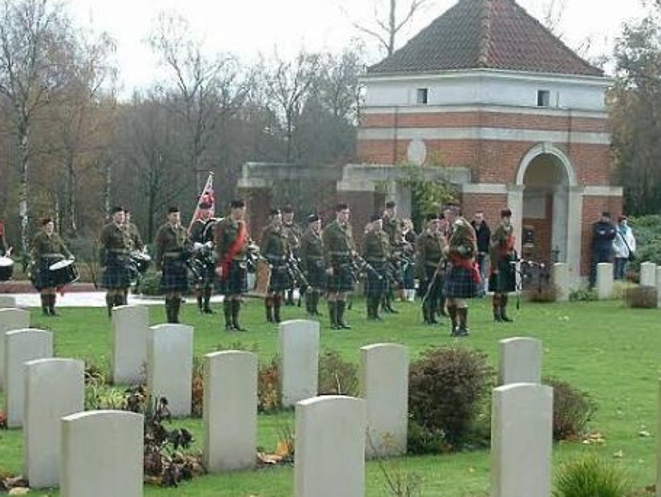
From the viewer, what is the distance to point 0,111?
167ft

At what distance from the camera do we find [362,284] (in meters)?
29.1

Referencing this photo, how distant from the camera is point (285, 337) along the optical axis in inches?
523

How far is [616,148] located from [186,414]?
4340 centimetres

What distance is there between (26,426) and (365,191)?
24637 millimetres

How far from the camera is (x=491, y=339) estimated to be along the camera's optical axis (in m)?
21.2

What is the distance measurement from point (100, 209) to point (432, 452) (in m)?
43.6

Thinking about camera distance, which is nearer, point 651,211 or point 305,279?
point 305,279

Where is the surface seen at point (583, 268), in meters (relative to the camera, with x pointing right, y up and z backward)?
(6.72, -0.52, -38.49)

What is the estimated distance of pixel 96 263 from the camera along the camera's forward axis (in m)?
39.2

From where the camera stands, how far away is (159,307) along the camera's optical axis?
2733 cm

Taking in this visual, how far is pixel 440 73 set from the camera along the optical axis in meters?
37.8

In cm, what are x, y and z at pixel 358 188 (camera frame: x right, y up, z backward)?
(65, 143, -3426)

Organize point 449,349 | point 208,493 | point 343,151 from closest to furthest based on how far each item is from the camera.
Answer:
1. point 208,493
2. point 449,349
3. point 343,151

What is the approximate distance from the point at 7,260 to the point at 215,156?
96.4 ft

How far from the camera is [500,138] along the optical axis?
37.0 m

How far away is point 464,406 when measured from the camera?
1187 centimetres

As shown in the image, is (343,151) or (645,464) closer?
(645,464)

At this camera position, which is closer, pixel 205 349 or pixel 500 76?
pixel 205 349

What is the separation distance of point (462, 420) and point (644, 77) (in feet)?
119

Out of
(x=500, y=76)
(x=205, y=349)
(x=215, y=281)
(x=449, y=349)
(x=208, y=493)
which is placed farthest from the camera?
(x=500, y=76)

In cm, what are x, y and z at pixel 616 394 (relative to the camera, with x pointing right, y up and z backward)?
(302, -154, -1526)

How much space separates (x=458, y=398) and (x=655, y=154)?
140 feet
